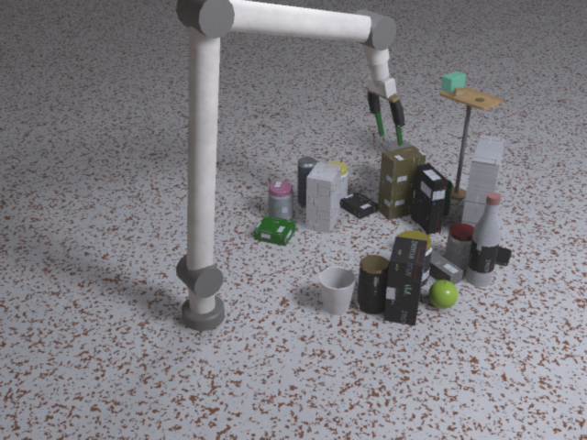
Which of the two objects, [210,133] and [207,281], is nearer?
[210,133]

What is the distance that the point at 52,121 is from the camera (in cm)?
234.3

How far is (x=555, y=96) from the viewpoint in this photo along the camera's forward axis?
2.526 metres

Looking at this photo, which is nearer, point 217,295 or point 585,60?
point 217,295

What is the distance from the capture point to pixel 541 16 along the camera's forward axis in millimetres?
3425

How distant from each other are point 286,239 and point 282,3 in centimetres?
232.8

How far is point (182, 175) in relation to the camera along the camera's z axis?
79.13 inches

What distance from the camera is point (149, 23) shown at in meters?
3.341

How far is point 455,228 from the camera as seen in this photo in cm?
157.6

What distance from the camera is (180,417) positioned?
4.037ft

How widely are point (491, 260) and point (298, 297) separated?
0.447 metres

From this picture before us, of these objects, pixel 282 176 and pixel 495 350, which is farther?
pixel 282 176

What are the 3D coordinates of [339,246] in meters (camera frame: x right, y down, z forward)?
(0.118, 0.067, 1.695)

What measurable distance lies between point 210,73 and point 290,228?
62.4cm

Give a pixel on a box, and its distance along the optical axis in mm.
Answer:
(428,199), 1688 mm

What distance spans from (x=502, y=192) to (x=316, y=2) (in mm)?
2133

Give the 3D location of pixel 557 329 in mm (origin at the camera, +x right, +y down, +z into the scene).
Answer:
(568, 236, 1430)

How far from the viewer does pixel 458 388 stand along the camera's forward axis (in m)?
1.290
